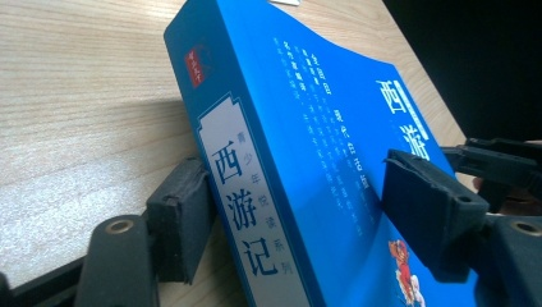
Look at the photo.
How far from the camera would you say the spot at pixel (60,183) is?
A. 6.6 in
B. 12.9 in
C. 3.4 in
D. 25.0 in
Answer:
C
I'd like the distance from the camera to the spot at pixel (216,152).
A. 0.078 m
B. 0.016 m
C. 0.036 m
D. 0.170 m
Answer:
A
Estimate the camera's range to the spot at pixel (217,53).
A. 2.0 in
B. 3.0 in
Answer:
B
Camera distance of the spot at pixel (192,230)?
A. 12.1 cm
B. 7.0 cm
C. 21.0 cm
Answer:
B
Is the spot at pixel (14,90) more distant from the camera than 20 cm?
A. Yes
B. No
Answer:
B
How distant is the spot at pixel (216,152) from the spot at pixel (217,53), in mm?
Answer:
27 mm
